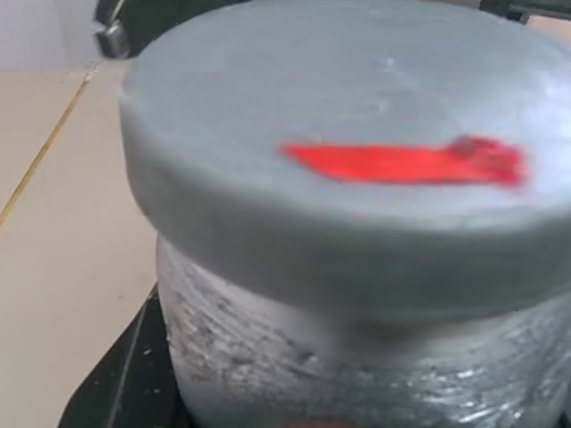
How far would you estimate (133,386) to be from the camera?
0.064m

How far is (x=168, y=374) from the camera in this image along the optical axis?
6.5 centimetres

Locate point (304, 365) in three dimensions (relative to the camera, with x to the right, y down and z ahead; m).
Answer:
(0.002, 0.014, 0.052)

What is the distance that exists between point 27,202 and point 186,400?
1.313ft

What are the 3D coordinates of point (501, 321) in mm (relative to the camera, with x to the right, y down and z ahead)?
(19, 9, 52)

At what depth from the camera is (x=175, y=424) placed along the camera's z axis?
6.0cm

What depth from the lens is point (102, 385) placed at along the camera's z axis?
0.065 m

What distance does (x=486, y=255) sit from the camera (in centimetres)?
5.0

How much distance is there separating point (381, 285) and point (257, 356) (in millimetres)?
13

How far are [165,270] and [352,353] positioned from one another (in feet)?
0.067

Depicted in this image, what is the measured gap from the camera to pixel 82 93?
58.4 centimetres

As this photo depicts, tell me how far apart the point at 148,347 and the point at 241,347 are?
0.020 metres

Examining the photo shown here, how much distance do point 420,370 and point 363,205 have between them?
0.015 meters

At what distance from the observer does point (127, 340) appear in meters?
0.071

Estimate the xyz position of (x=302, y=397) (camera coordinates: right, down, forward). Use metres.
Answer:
(0.002, 0.017, 0.053)

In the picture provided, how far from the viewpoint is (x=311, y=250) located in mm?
50

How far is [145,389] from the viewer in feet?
0.208
